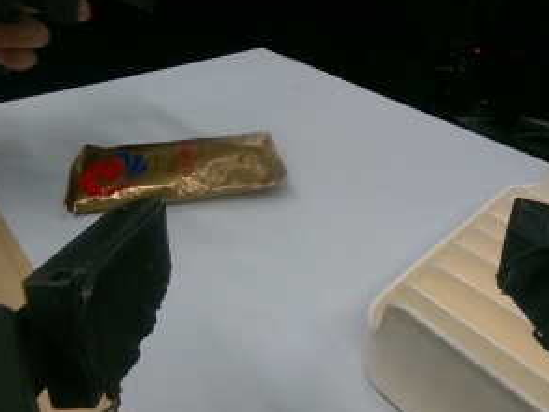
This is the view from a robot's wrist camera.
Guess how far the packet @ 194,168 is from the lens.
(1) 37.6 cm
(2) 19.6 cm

1

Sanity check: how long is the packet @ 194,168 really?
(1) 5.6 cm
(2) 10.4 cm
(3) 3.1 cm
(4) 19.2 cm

4

